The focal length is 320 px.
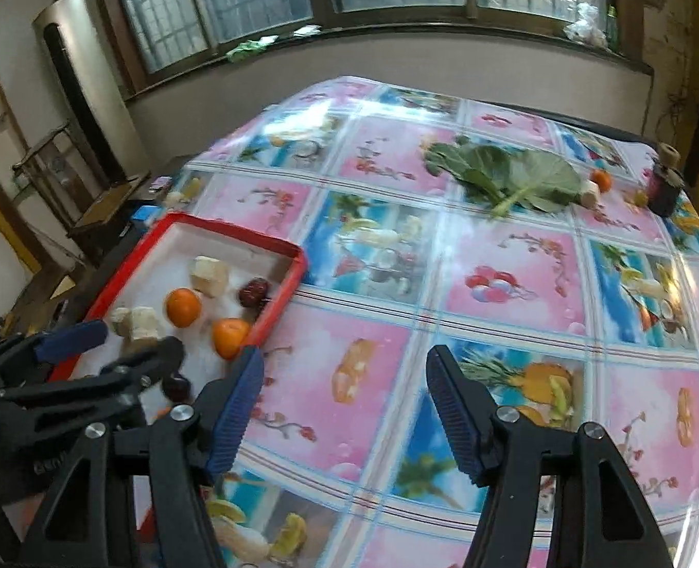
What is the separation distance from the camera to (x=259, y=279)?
0.876 feet

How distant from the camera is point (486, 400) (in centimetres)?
8.3

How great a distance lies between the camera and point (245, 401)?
95 millimetres

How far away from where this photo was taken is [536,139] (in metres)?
0.351

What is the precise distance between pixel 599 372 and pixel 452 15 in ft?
4.194

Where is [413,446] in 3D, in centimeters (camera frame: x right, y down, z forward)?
(4.1, 10.4, 18.1)

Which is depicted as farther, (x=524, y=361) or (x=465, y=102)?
(x=465, y=102)

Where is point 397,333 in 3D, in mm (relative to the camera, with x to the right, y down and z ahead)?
(36, 37, 235)

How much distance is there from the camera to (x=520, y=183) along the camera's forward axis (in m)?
0.313

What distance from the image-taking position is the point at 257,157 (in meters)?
0.377

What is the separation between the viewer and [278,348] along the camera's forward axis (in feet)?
0.797

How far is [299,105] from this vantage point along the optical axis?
434 mm

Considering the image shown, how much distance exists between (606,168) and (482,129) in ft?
0.656

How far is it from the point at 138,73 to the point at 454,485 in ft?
7.278

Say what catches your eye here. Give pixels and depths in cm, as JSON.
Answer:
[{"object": "bench", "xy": [502, 282], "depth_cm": 24.6}]

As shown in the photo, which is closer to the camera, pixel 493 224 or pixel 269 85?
pixel 493 224

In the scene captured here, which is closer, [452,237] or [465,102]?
[452,237]

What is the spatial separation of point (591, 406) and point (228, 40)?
1.781m
